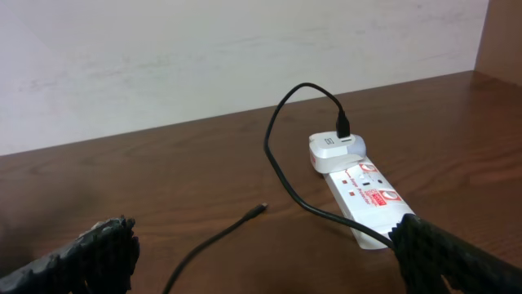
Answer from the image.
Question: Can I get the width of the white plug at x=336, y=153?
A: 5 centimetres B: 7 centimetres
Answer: B

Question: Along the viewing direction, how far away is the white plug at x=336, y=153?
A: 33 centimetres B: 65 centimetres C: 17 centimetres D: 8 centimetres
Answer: A

